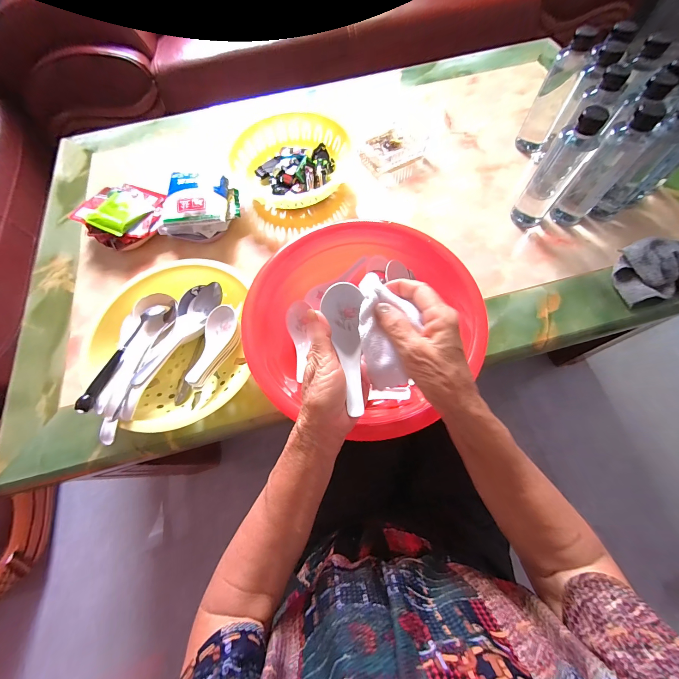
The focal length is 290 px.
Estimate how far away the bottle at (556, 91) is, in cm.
52.5
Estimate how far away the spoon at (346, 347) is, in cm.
28.7
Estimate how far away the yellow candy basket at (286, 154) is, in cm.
58.1
